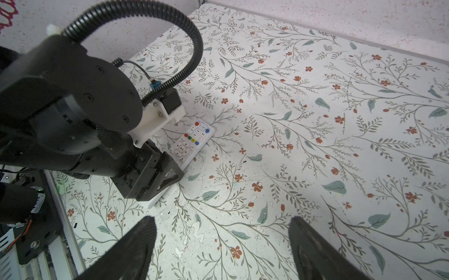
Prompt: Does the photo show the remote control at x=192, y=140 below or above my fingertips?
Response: above

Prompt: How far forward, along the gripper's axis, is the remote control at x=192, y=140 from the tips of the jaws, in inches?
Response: 8.4 in

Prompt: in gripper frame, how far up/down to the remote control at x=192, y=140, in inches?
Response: down by 2.4 in

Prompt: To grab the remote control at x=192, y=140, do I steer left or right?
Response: left

